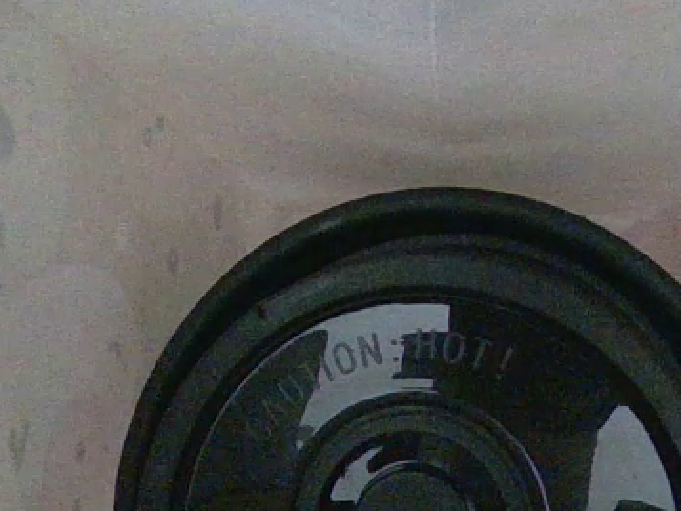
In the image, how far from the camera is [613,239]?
0.292 ft

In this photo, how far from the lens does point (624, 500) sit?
7.9 centimetres

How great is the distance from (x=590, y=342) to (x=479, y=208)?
0.02 meters

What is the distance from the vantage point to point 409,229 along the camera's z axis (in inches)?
3.76

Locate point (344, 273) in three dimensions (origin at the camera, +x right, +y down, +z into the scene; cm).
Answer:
(0.1, 0.2, 8.6)

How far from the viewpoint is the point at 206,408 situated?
0.09 meters

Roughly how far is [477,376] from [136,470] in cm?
4.4

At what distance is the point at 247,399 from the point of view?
8.9 cm

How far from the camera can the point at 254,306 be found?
9.8 cm

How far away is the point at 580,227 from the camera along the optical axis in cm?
9.0

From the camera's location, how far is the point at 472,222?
93mm

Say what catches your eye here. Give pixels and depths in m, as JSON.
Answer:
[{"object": "takeout coffee", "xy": [439, 403], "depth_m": 0.083}]

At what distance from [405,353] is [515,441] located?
16 mm

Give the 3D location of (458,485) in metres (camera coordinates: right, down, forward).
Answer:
(0.013, 0.025, 0.080)

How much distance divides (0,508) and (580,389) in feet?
0.23
